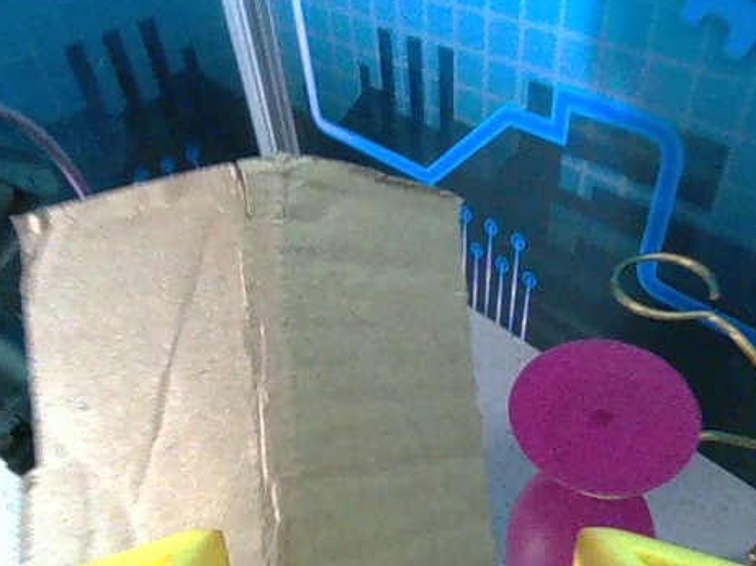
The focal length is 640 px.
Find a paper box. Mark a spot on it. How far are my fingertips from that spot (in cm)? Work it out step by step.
Where the fingertips would meet: at (399, 561), depth ~ 9.3 cm
Paper box: at (251, 350), depth ~ 10.7 cm
Forward = object depth - fingertip depth = 10.7 - 9.3 = 1.4 cm
Right of the fingertips ~ -2.5 cm
Down from the fingertips ~ -3.0 cm
Total distance = sqrt(forward**2 + right**2 + down**2) = sqrt(1.4**2 + (-2.5)**2 + (-3.0)**2) = 4.1 cm
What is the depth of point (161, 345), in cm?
11.4
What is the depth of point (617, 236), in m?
0.544
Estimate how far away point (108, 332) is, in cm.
11.8
